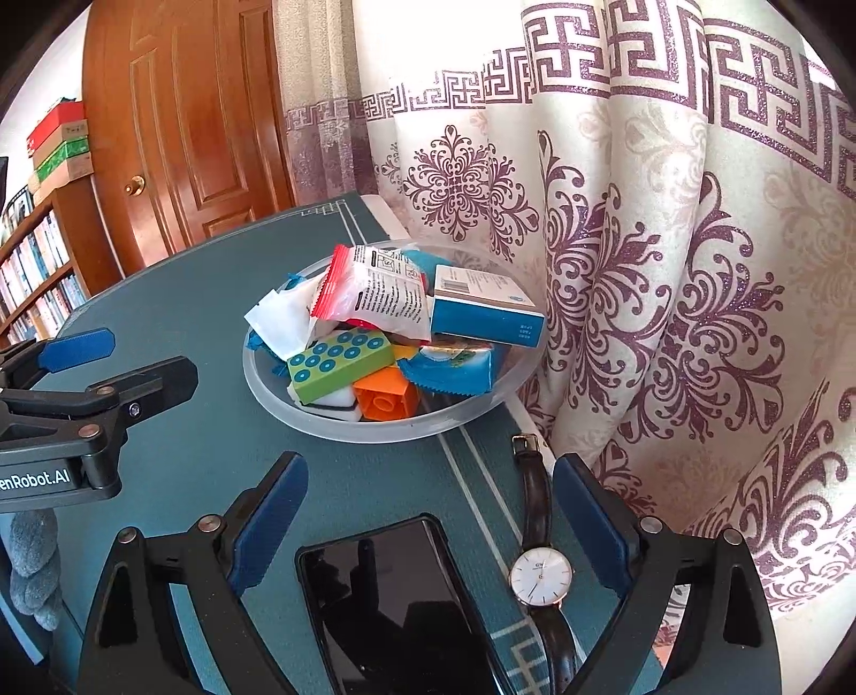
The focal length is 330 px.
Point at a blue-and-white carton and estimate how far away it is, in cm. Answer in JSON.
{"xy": [484, 308], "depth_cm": 17.0}
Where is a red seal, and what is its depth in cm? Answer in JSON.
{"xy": [375, 292], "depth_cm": 17.1}
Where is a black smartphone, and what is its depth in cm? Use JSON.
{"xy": [396, 604], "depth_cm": 11.9}
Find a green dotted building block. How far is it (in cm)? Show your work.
Position in the image: (340, 364)
Edge pixels: (291, 386), (386, 336)
Apparent size = sqrt((386 - 291)^2 + (386 - 336)^2) = 107 px
True size ≈ 6.1 cm
Distance from the camera = focal length * true size / apparent size = 330 * 6.1 / 107 = 18.8 cm
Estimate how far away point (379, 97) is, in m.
0.402
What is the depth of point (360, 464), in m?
0.184
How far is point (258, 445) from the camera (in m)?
0.195
